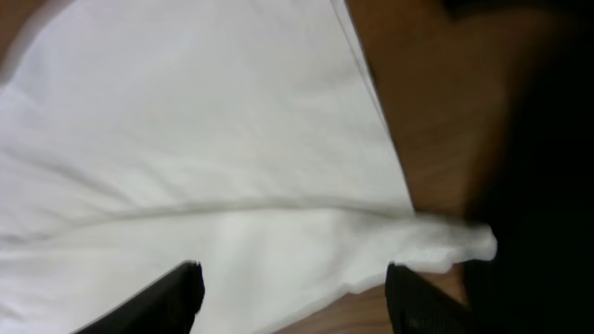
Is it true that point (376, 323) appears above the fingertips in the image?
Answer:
no
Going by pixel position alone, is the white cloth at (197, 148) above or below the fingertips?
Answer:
above
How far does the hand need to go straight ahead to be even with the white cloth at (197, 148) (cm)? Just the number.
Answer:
22.1
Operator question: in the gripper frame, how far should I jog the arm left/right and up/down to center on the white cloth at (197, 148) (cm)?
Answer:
left: 10.3, down: 4.3
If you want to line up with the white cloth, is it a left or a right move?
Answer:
left
